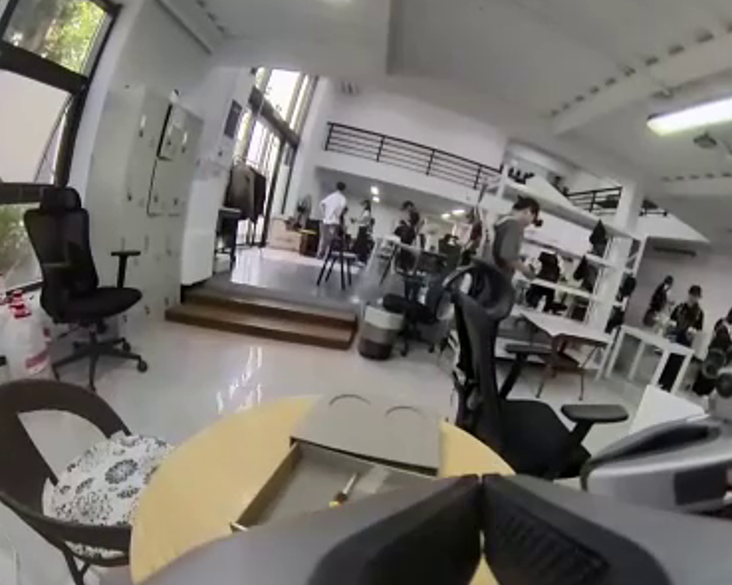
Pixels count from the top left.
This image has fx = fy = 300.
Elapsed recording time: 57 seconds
**Which is at less depth: the spot at (292, 256) or the box seen at (296, 494)?**
The box seen at (296, 494)

**Depth of the spot at (653, 185) from the viewer? Roughly is fine.**
264 cm

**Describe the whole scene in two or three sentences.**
This is a bright indoor workspace with white walls, a shiny pale floor and tall windows. A round yellowish table stands in the foreground, with office chairs nearby and wooden steps leading up to a raised area. Several people are standing around in the background, near tables and white shelves.

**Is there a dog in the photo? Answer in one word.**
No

**What's the depth to the spot at (510, 377)? Roughly is fine.**
127 cm

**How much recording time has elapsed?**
The elapsed recording time is 57 seconds.

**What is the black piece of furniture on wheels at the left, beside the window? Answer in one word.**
Chair

